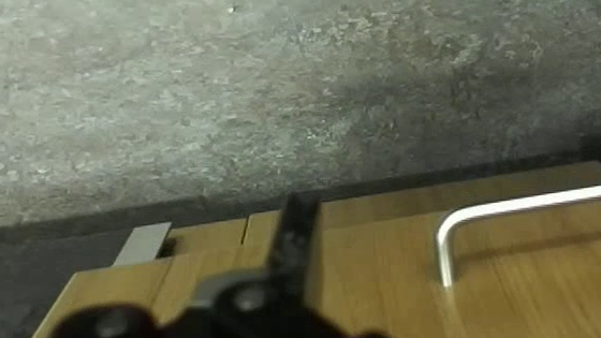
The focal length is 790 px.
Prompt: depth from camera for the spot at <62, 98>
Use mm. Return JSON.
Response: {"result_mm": 1137}

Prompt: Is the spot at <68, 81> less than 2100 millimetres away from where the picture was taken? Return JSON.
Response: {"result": true}

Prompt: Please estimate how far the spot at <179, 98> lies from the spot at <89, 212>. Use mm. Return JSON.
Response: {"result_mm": 225}

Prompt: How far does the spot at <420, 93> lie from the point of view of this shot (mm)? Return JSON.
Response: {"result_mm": 1089}

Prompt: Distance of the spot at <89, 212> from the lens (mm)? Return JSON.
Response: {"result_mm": 1193}

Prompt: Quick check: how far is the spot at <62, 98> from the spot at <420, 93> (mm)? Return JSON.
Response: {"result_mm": 501}

